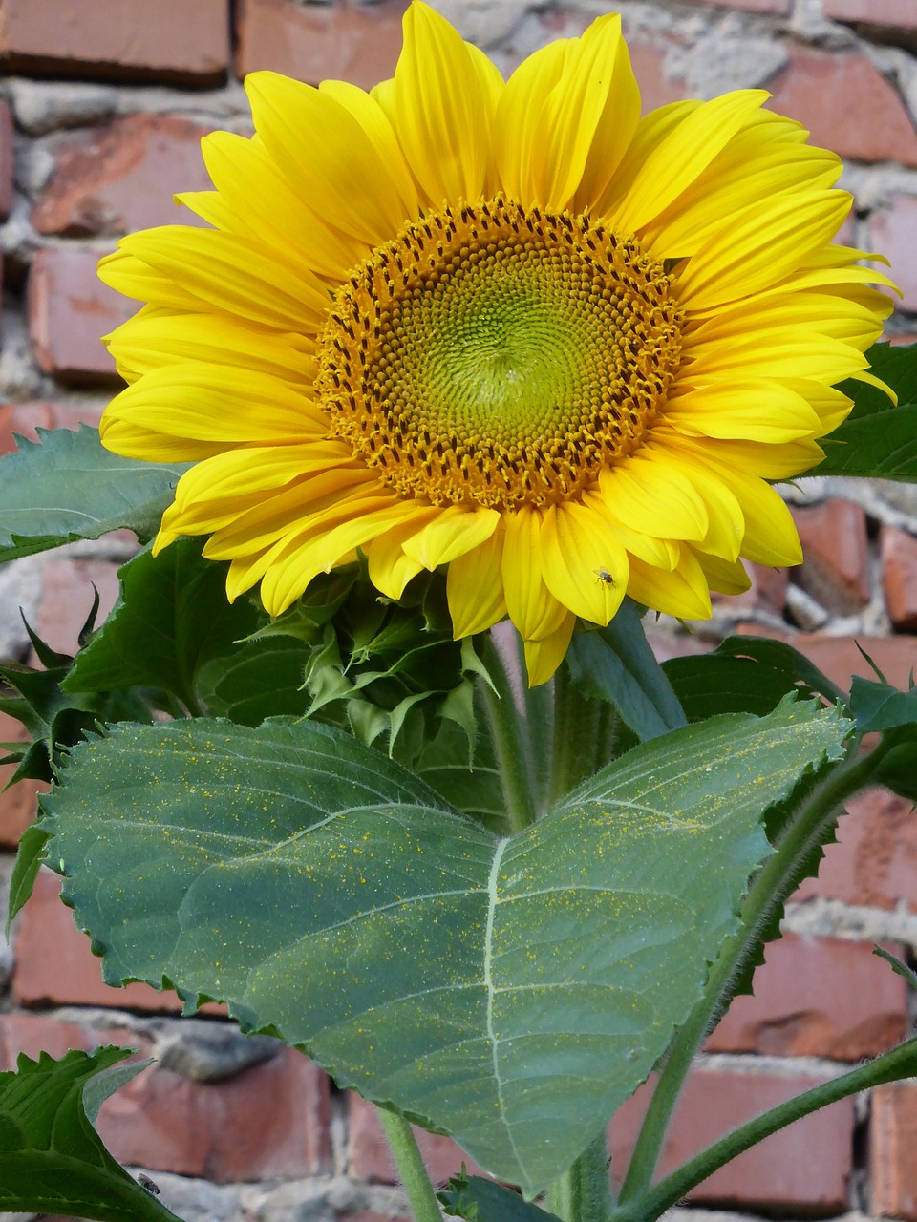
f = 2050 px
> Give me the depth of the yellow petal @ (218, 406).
59.6cm
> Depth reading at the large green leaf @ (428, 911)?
50.1cm
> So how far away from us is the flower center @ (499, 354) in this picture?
63.0cm
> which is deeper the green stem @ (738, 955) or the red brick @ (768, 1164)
the red brick
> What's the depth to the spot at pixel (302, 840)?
52.0cm
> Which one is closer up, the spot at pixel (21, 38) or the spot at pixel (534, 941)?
the spot at pixel (534, 941)
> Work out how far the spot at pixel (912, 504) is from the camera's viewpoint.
110.6cm
